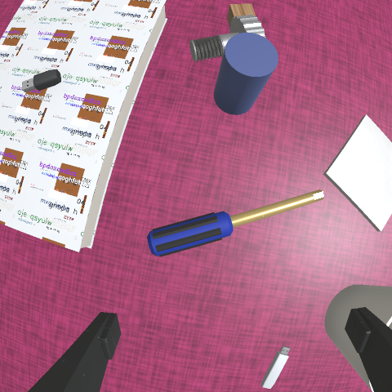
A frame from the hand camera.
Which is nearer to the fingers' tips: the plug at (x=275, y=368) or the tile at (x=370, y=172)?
The plug.
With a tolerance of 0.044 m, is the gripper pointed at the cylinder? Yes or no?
No.
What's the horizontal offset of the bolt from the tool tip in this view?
Left 0.002 m.
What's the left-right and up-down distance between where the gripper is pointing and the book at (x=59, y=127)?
Left 0.125 m / up 0.066 m.
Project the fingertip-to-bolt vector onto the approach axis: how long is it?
0.160 m.
